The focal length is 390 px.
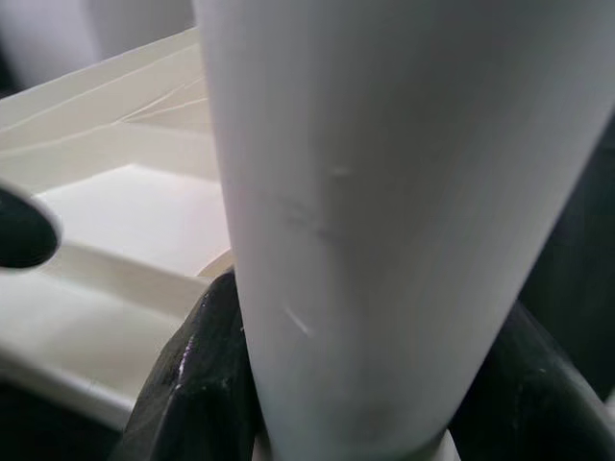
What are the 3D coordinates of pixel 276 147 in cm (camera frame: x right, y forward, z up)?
(-0.4, 4.9, 1.0)

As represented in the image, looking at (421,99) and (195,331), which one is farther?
(195,331)

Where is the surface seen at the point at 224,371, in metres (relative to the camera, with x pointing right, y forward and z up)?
(-0.012, 0.057, -0.022)

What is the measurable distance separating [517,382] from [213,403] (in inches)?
1.75

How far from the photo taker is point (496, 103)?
0.043 meters

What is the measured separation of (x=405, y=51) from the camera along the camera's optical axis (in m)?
0.040

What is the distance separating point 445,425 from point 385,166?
0.045m

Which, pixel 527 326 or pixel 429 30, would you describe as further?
pixel 527 326

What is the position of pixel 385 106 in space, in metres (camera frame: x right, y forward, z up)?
(0.009, 0.042, 0.013)

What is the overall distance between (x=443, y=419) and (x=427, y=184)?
39 mm

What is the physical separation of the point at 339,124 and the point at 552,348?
0.049 meters

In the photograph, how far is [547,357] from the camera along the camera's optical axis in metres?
0.058

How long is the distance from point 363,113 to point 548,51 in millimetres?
20

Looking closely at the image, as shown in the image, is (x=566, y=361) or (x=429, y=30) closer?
(x=429, y=30)

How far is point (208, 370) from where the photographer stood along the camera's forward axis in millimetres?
57

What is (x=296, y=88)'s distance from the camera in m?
0.044

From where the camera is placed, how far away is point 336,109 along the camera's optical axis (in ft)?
0.143

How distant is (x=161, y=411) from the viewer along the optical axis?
0.179ft

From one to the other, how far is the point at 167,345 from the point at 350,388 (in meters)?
0.031

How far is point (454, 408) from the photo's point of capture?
6.2cm

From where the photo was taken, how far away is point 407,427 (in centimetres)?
5.7
